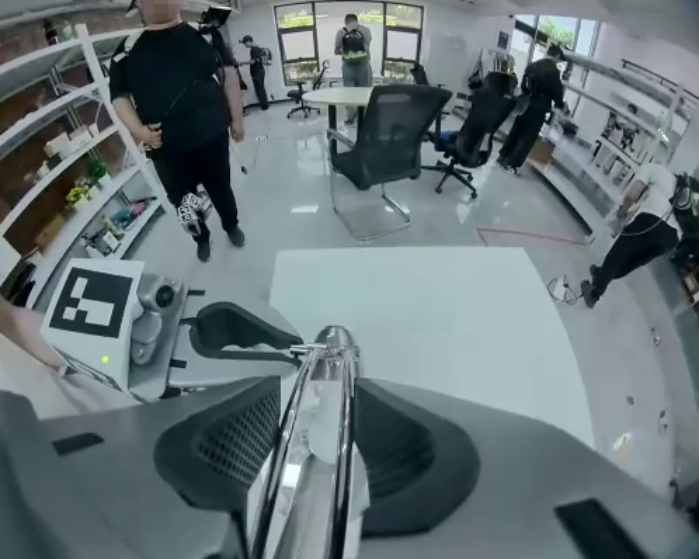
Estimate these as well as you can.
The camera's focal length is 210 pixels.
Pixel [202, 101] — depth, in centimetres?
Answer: 60.2 centimetres
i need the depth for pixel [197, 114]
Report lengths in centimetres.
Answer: 62.1 centimetres
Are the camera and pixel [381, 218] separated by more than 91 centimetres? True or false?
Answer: true
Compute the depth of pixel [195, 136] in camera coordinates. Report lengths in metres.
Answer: 0.684 metres
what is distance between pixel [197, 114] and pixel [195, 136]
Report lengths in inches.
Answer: 4.0 inches
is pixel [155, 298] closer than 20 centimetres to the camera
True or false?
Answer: true
